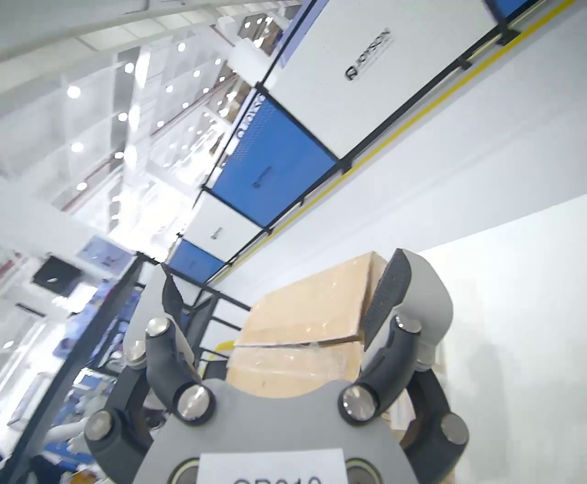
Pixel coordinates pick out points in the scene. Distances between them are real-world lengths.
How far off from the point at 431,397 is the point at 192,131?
526.0 centimetres

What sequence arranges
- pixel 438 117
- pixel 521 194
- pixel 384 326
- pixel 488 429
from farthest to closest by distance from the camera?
1. pixel 438 117
2. pixel 521 194
3. pixel 488 429
4. pixel 384 326

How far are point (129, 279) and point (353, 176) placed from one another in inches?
76.48

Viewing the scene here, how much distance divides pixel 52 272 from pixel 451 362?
12.708ft

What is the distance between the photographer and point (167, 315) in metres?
0.085

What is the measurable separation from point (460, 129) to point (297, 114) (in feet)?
4.371

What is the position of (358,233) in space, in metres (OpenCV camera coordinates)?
(0.524, -0.078, 1.606)

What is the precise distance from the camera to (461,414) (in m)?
0.247

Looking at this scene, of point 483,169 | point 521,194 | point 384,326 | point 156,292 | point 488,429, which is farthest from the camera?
point 483,169

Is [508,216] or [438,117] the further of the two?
[438,117]

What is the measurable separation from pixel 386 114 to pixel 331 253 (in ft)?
4.425

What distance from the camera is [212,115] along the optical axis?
4.286 metres

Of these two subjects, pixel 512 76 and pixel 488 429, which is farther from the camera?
pixel 512 76

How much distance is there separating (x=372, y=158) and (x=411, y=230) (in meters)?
1.043

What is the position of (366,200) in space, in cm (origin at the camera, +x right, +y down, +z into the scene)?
(63.2, -35.1, 173.6)

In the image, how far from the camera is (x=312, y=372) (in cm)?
25.7

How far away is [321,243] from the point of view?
77.12 inches

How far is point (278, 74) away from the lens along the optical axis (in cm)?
184.3

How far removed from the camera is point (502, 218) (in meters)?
0.844

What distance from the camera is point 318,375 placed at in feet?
0.813

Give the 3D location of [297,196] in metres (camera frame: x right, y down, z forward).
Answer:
(0.138, -0.598, 2.773)

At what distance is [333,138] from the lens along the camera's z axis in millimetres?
2144

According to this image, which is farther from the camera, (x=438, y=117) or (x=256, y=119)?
(x=256, y=119)
